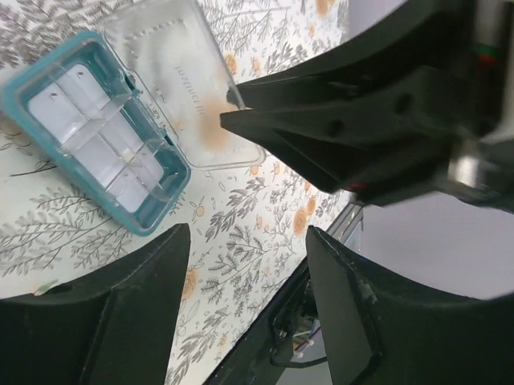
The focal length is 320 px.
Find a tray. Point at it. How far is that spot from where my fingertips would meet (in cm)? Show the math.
Where the fingertips would meet: at (247, 233), depth ≈ 14.9 cm
Tray: at (96, 144), depth ≈ 19.3 cm
Ahead = object depth - fingertip depth = 19.3 - 14.9 = 4.4 cm
Right of the fingertips ≈ -9.3 cm
Down from the fingertips ≈ -4.9 cm
Distance = √(ahead² + right² + down²) = √(4.4² + (-9.3)² + (-4.9)²) = 11.4 cm
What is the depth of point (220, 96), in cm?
28.0
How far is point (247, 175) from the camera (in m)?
0.328
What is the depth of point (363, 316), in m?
0.077
